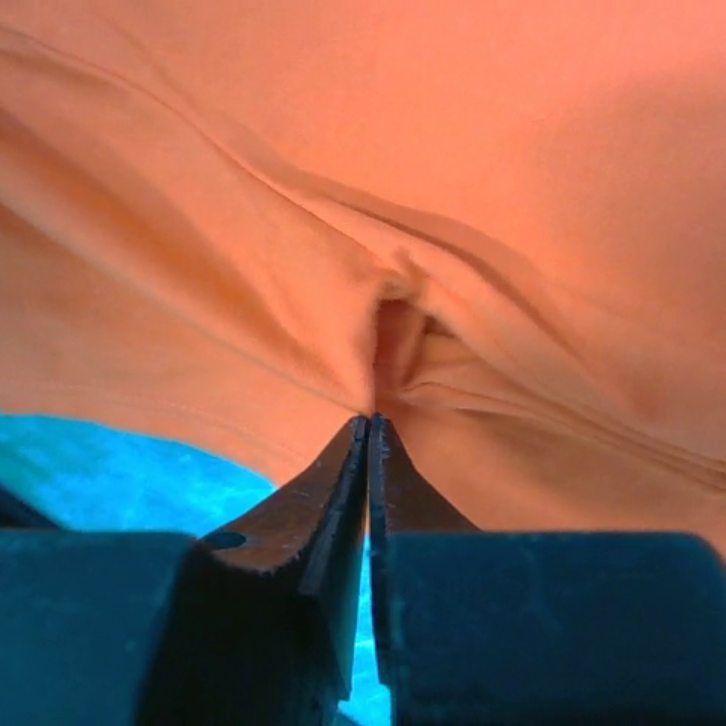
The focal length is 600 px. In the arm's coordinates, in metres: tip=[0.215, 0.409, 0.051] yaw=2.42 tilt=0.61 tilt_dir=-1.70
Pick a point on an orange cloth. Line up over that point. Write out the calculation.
Orange cloth: at (545, 230)
Where the gripper would land: (393, 406)
Error right in the image ≈ 0.035 m
Error up in the image ≈ 0.048 m
Image right, in the arm's axes = (cos(yaw), sin(yaw)) = (cos(2.42), sin(2.42)) = (-0.751, 0.661)
Image up, in the arm's axes = (-sin(yaw), cos(yaw)) = (-0.661, -0.751)
Move = error right × image right + error up × image up = 0.035 × (-0.751, 0.661) + 0.048 × (-0.661, -0.751) = (-0.058, -0.013) m
Goal = tip + move = (0.215, 0.409) + (-0.058, -0.013) = (0.157, 0.396) m
Distance to move = √((-0.058)² + (-0.013)²) = 0.059 m
Already lined up (within 0.02 m)? 0.059 ≥ 0.02, so no
